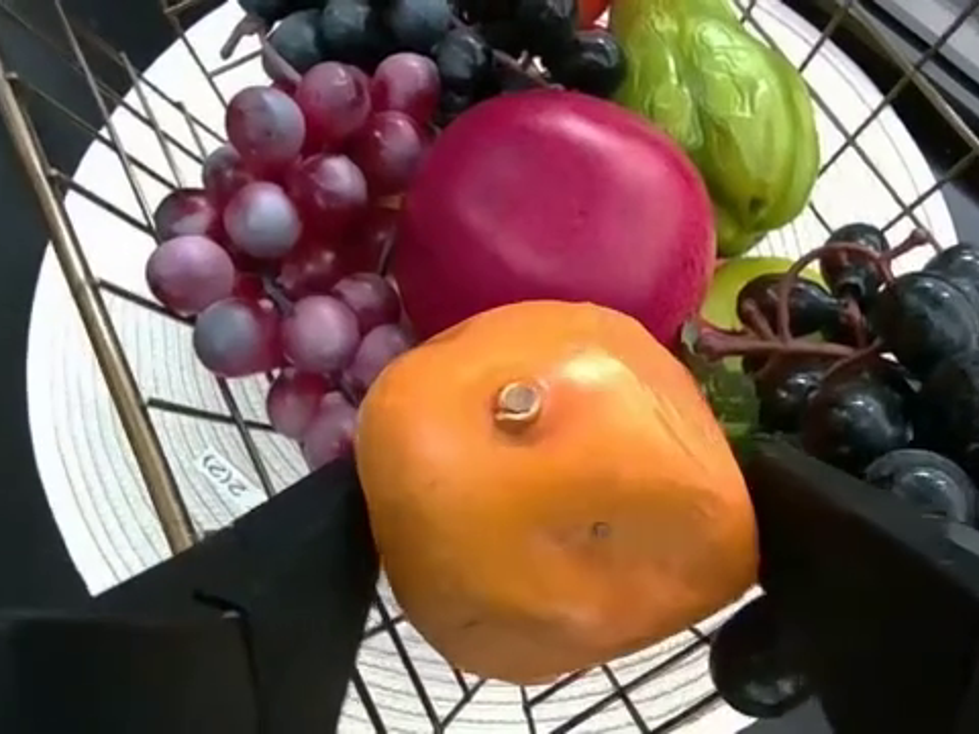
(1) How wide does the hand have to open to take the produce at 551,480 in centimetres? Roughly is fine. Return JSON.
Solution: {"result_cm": 5}
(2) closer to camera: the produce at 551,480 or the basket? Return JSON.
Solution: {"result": "produce"}
